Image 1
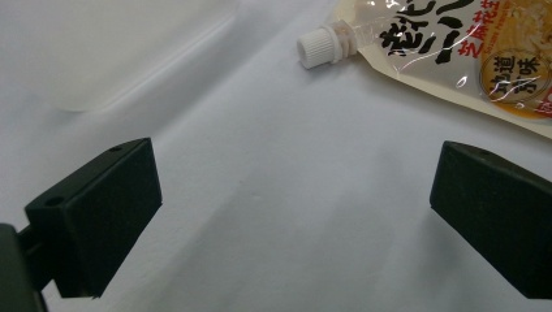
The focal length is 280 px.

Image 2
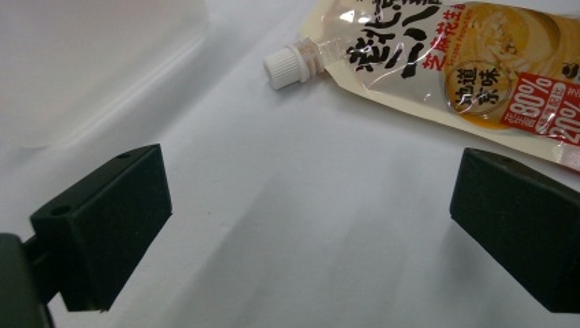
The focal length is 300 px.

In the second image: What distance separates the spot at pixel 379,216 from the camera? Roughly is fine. approximately 5 inches
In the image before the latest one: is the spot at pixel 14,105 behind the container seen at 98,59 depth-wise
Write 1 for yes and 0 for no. 1
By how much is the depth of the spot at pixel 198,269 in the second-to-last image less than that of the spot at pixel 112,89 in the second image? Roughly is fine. 2 inches
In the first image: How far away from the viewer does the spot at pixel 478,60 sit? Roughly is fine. approximately 5 inches
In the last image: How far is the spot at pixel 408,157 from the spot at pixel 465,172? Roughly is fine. approximately 2 inches
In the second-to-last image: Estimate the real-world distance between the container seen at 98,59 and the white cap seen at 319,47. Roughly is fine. approximately 4 inches
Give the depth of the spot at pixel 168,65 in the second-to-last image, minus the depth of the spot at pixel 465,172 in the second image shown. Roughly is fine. 3 inches
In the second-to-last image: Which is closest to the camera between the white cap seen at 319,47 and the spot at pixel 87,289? the spot at pixel 87,289
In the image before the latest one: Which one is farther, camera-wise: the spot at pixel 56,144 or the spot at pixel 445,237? the spot at pixel 56,144
